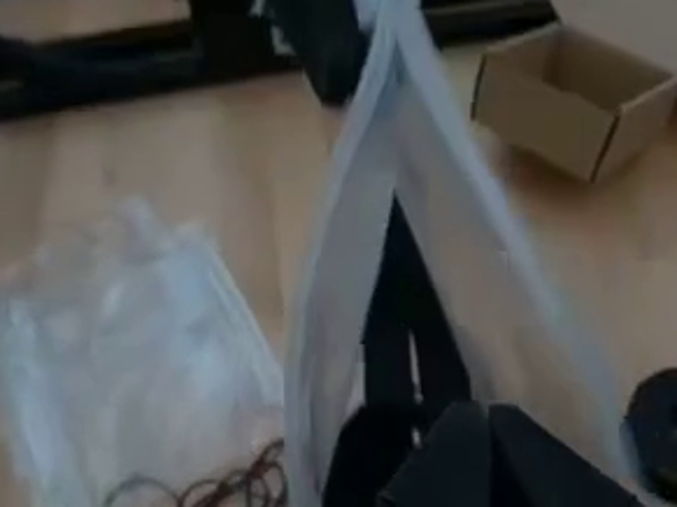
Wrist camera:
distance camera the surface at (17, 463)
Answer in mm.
459 millimetres
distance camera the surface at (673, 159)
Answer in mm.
536 millimetres
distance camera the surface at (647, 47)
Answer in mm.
536 millimetres
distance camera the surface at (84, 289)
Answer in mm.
533 millimetres
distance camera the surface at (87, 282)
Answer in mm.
536 millimetres
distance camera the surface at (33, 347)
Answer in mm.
509 millimetres
